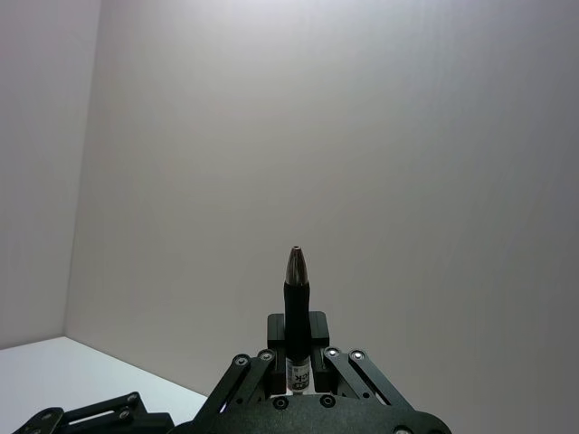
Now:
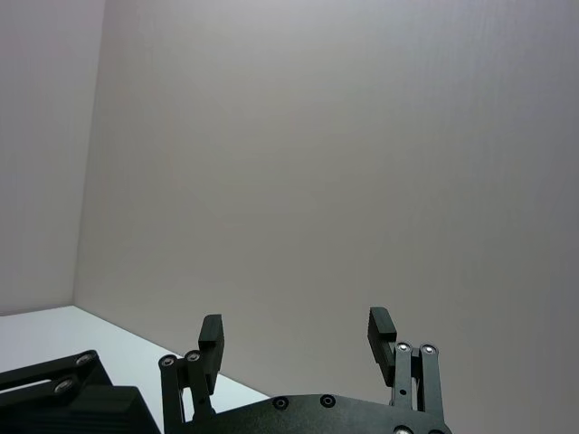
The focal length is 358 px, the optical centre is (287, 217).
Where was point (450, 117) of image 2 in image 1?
[393, 177]
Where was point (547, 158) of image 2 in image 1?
[466, 214]
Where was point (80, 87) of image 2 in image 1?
[73, 135]
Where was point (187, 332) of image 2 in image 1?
[175, 359]
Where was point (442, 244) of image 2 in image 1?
[390, 281]
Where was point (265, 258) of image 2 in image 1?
[244, 292]
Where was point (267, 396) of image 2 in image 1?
hidden
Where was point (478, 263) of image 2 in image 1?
[417, 297]
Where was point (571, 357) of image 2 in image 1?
[487, 371]
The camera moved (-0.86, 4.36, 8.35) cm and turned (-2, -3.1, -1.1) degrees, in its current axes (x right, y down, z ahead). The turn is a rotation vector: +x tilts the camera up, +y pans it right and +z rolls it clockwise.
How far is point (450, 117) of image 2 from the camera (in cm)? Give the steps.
Match in image 1: (393, 177)
Lens distortion: small
With the camera's turn undone = (393, 177) rotated by (2, 3.1, 1.1) degrees = (416, 166)
Disparity in y = 166 - 117 = 49 px
Pixels from centre = 166 - 217 = -51 px
Depth = (focal length × move down - pixels from centre × move ahead) / disparity = (358 × 4.36 - (-51) × 8.35) / 49 = (1560.88 - (-425.85)) / 49 = 1986.73 / 49 = 40.5 cm
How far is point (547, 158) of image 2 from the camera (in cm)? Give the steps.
Match in image 1: (466, 214)
Lens distortion: small
With the camera's turn undone = (466, 214) rotated by (2, 3.1, 1.1) degrees = (491, 205)
Disparity in x = 491 - 547 = -56 px
Pixels from centre = 491 - 287 = 204 px
Depth = (focal length × move right - pixels from centre × move ahead) / disparity = (358 × (-0.86) - 204 × 8.35) / (-56) = (-307.88 - 1703.4) / (-56) = -2011.28 / (-56) = 35.9 cm
